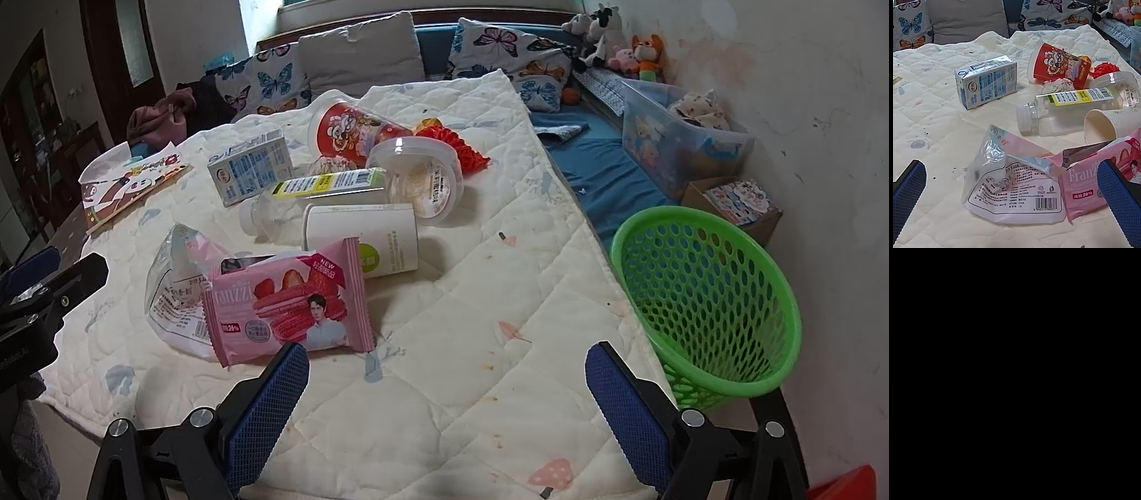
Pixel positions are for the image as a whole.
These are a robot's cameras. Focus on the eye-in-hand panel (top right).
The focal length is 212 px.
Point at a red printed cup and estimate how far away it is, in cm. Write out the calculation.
Position in the image: (1058, 67)
Edges: (1030, 59), (1087, 77)
Apparent span = sqrt((1087 - 1030)^2 + (77 - 59)^2) = 60 px
Actual span: about 11.5 cm
Distance = focal length * actual span / apparent span = 212 * 11.5 / 60 = 40.6 cm
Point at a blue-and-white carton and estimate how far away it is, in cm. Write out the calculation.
Position in the image: (986, 83)
Edges: (982, 61), (993, 100)
Apparent span = sqrt((993 - 982)^2 + (100 - 61)^2) = 41 px
Actual span: about 7.3 cm
Distance = focal length * actual span / apparent span = 212 * 7.3 / 41 = 37.7 cm
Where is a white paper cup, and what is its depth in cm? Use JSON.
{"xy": [1117, 123], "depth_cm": 23.5}
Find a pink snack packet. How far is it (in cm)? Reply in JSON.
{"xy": [1082, 183], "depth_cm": 19.6}
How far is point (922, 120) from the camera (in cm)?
35.4
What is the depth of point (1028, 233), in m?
0.19
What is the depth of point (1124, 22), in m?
1.38
